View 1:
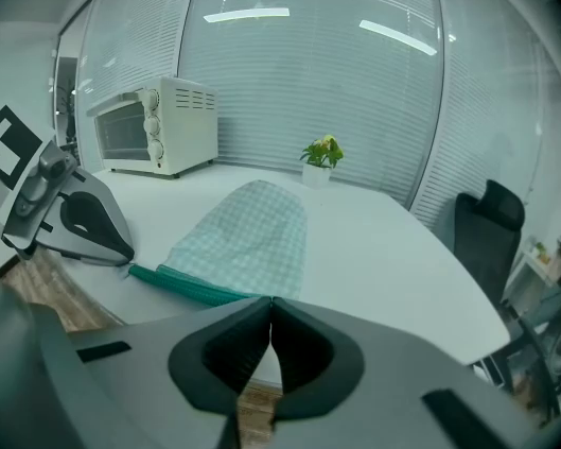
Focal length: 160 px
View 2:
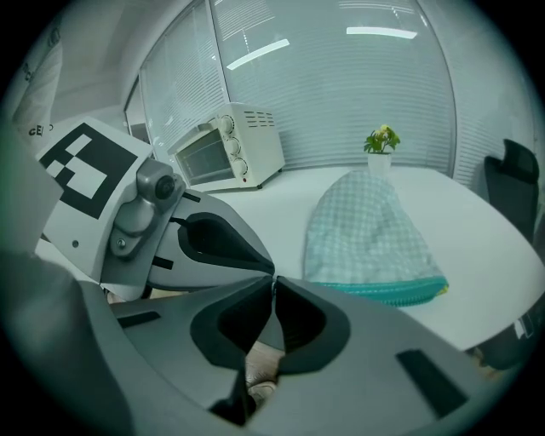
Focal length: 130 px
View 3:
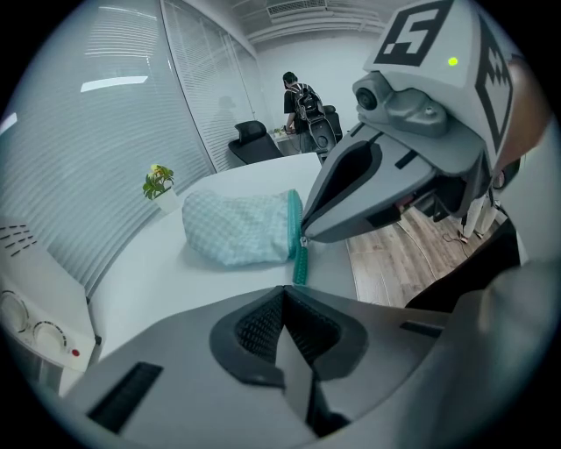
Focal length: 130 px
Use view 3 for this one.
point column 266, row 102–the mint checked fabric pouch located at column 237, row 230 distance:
2.662 m.
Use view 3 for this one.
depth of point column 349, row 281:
0.110 m.
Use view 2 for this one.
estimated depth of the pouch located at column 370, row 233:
0.139 m.
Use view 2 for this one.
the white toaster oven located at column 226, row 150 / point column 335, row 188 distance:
0.322 m.
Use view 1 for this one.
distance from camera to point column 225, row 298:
0.129 m.
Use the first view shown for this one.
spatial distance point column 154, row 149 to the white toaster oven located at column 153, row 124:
0.062 m.
